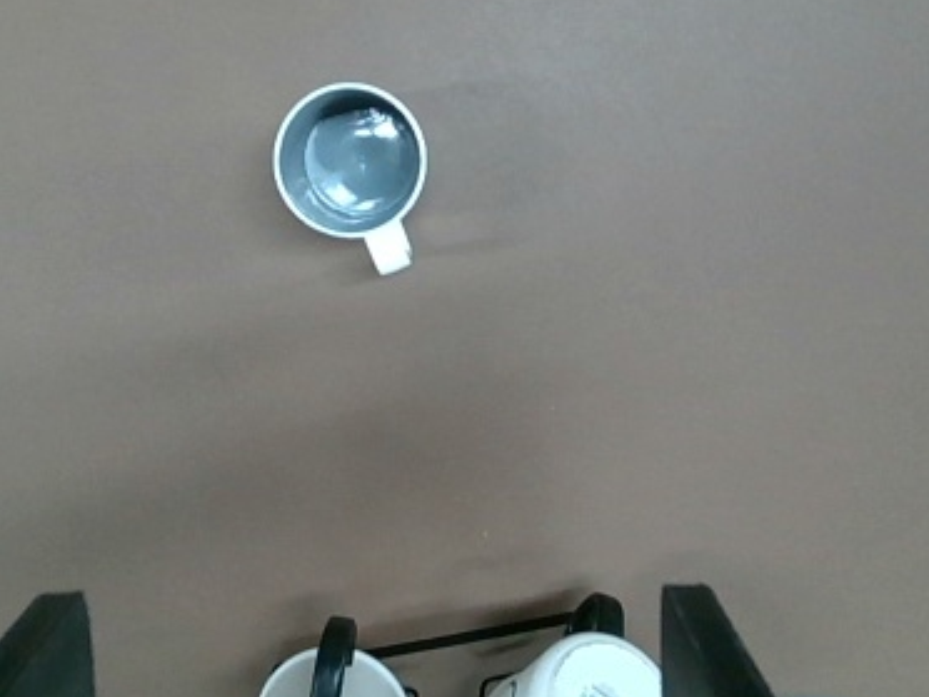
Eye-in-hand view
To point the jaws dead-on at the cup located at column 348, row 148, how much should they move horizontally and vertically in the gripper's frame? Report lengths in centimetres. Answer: 4.2 cm left, then 7.4 cm up
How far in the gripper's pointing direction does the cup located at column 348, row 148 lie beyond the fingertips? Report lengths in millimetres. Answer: 440 mm
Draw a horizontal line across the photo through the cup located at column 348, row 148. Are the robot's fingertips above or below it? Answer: below
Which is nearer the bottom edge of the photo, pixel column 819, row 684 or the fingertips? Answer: pixel column 819, row 684
